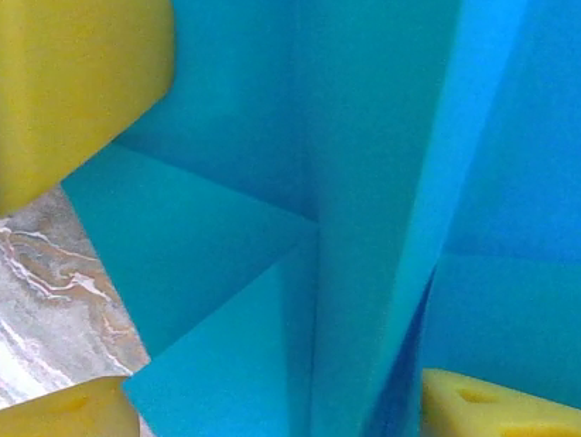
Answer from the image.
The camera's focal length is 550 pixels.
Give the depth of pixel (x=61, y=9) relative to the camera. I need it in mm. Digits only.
59

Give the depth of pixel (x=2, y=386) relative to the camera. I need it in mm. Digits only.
153

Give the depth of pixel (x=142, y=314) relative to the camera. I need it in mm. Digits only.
100

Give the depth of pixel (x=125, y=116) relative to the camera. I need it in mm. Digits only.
76

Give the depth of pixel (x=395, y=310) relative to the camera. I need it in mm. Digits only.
101

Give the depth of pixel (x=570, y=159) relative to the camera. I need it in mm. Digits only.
98

